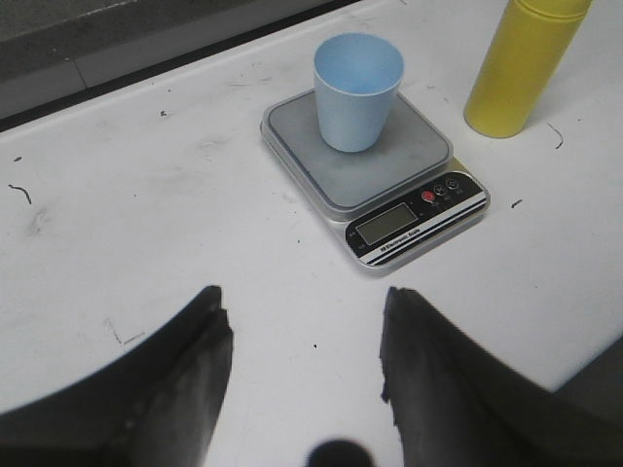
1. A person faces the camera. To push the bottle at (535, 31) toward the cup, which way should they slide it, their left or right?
Right.
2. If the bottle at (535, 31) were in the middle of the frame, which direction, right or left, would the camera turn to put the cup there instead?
Left.
